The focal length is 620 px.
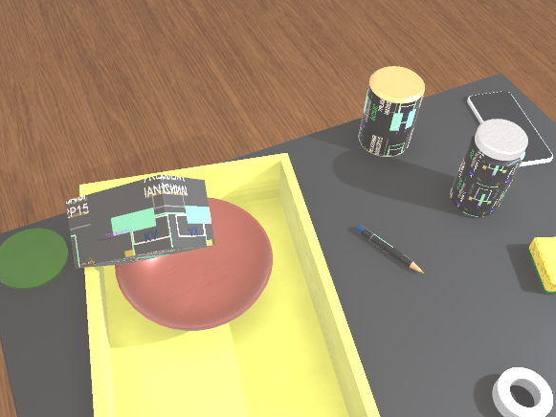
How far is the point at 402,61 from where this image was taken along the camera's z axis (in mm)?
2046

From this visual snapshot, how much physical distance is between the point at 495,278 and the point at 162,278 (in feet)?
1.341

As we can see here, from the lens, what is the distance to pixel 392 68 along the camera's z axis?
2.784ft

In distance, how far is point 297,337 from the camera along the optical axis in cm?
71.0

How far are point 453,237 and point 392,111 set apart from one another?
0.183 meters

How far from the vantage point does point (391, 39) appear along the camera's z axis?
6.948 ft

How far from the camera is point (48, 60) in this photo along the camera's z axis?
6.497 ft

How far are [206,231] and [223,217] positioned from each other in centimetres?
12.2

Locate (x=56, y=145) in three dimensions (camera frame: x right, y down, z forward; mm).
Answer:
(-630, -179, 1749)

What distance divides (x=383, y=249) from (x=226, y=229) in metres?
0.200

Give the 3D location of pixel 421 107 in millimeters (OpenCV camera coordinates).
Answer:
(221, -156, 965)

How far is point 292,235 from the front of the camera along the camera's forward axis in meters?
0.790

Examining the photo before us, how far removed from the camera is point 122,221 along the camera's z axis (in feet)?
1.994

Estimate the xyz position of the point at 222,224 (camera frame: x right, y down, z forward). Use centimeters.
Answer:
(-6.9, 2.0, 77.0)

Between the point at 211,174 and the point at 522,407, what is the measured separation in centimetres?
43.5

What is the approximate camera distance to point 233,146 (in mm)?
1775

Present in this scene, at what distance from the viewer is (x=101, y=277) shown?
721 mm
